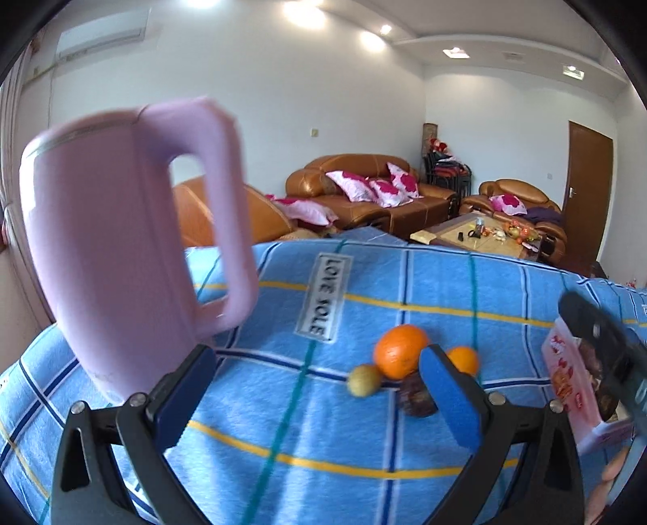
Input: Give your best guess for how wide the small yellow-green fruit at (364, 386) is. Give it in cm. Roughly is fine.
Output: 3 cm
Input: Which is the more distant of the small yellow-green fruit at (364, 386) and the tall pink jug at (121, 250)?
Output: the small yellow-green fruit
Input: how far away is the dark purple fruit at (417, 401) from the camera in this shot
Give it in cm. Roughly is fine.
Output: 14 cm
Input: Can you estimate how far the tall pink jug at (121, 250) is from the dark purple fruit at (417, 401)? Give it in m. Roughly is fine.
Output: 0.21 m
